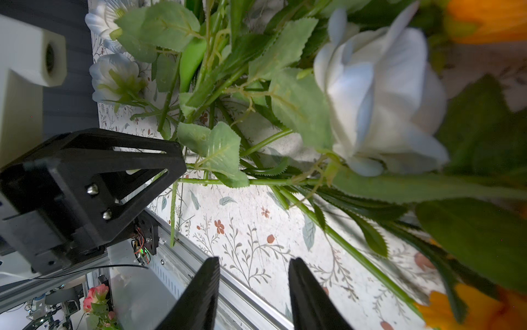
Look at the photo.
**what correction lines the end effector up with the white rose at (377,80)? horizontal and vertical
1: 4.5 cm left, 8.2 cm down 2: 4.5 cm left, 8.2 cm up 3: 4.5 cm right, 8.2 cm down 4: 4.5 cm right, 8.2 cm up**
4

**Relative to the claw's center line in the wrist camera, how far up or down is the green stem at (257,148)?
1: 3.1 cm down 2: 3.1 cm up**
2

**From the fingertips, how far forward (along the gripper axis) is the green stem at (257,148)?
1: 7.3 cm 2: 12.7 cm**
1

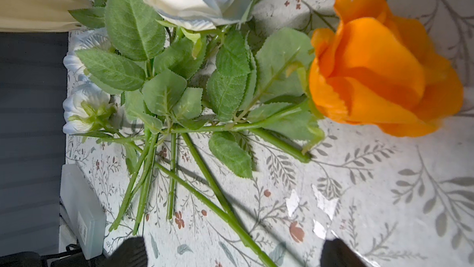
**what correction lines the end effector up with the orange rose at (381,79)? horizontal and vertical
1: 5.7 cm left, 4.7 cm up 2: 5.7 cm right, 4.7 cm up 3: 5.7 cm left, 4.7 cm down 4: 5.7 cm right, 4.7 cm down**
2

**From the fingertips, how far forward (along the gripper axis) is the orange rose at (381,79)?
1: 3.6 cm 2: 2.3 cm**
1

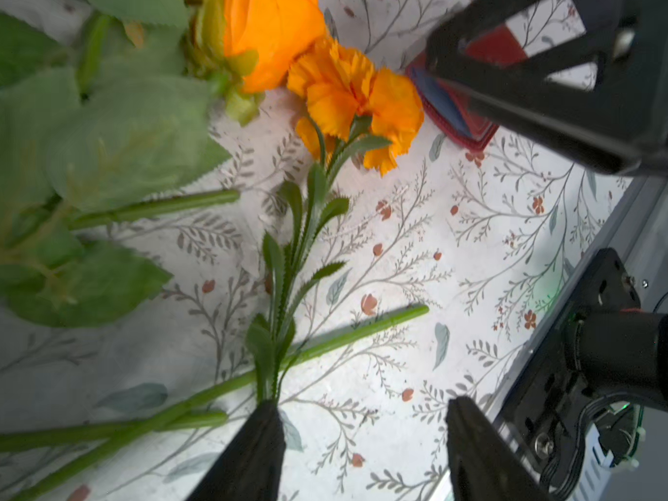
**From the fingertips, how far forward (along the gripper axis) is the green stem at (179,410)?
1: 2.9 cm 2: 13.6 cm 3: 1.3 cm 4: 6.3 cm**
1

